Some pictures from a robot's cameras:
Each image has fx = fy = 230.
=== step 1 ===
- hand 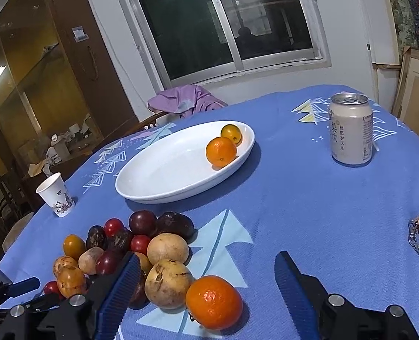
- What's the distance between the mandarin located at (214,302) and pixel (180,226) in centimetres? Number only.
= 11.2
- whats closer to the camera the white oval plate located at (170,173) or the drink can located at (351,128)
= drink can
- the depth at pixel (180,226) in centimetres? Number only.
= 24.1
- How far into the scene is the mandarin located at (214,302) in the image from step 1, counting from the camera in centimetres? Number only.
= 13.9
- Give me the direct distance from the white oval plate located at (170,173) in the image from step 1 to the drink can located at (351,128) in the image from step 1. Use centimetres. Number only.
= 30.7
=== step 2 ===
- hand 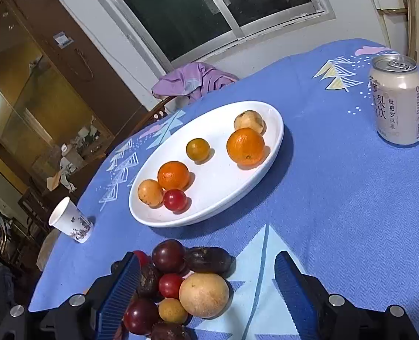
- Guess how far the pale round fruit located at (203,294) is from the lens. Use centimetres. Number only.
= 16.9
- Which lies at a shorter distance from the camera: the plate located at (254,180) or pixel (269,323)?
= pixel (269,323)
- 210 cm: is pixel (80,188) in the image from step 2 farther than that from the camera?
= No.
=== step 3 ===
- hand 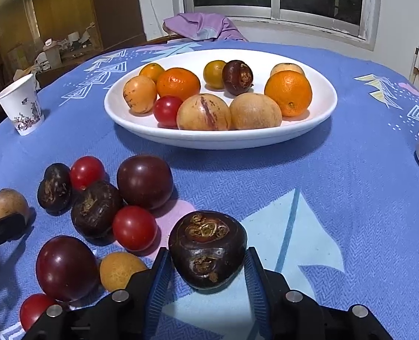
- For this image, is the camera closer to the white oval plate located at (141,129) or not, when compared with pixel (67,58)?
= Yes.
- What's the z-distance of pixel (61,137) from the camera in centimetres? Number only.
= 24.7
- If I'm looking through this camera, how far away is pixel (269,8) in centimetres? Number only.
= 108.0
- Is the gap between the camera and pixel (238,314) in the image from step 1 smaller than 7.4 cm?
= No.
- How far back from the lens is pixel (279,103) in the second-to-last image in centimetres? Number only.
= 38.2
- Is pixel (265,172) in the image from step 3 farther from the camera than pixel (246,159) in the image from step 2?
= No.
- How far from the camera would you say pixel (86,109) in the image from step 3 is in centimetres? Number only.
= 29.6
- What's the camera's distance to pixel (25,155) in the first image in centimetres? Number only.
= 155.9
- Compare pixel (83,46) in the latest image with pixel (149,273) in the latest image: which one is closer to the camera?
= pixel (149,273) in the latest image
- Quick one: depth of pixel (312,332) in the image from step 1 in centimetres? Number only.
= 5.8
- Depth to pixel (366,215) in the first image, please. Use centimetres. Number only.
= 19.8
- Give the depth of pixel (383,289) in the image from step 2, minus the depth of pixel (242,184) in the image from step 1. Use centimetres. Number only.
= -20.5
